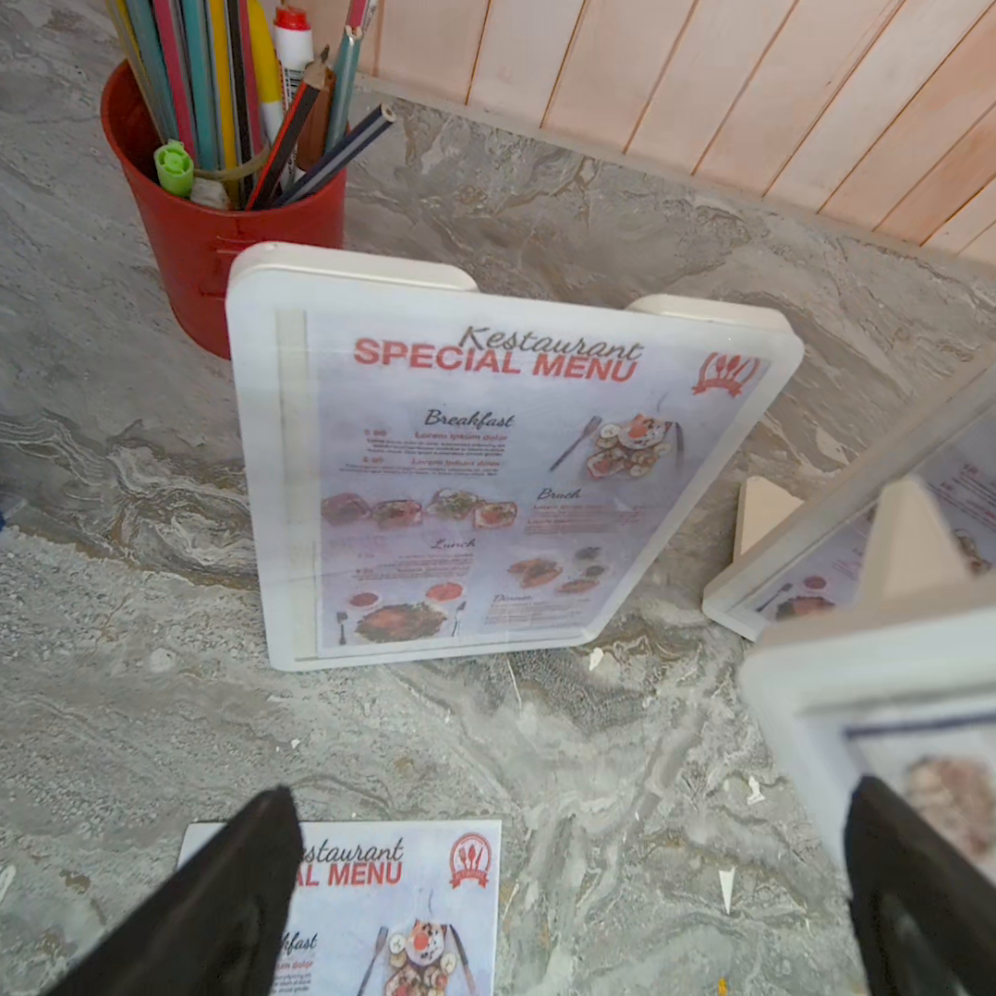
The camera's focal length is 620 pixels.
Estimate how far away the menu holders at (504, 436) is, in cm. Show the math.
Real size ≈ 16.8 cm
Edge pixels: (243, 461), (766, 413)
Size in the image = √((766 - 243)² + (461 - 413)²) = 525 px
Depth = focal length × real size / size in the image = 620 × 16.8 / 525 = 19.8 cm
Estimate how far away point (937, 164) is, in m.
0.558
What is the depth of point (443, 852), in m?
0.293
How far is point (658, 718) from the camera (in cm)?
35.2
